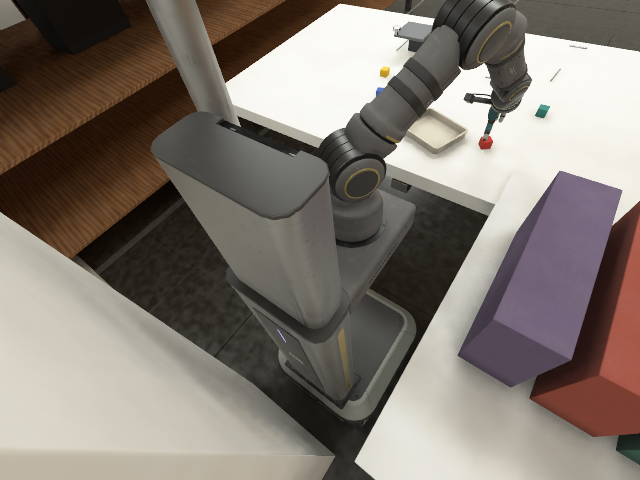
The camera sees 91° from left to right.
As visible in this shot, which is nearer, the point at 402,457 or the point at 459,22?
the point at 459,22

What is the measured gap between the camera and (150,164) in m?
1.955

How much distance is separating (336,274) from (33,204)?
2.242m

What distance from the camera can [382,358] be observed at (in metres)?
1.137

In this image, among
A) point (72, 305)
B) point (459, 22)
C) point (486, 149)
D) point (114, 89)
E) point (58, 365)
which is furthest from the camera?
point (114, 89)

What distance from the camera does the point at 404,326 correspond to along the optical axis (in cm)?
119.5

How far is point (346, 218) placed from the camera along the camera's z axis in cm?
59.0

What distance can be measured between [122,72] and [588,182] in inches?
77.84

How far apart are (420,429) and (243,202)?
20.19 inches

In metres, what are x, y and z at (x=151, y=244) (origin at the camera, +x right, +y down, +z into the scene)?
(-1.009, 0.027, 1.872)

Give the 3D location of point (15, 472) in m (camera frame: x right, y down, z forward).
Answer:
(-0.083, 0.063, 0.085)

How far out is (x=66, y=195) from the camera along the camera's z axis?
6.135ft

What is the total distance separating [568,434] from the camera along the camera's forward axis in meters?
0.522

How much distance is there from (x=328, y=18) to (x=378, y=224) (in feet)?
4.703

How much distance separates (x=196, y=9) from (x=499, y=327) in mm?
570

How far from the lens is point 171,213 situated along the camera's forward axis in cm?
199.8

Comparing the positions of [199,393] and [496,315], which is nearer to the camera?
[199,393]

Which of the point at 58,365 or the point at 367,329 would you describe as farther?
the point at 367,329

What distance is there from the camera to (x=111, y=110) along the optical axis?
2374 millimetres

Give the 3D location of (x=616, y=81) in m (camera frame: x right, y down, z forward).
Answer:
(0.999, -0.534, 1.054)

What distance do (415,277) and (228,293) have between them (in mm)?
964

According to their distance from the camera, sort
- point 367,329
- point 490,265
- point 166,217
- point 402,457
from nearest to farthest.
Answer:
point 402,457 → point 490,265 → point 367,329 → point 166,217

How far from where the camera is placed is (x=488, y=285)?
68.3 centimetres
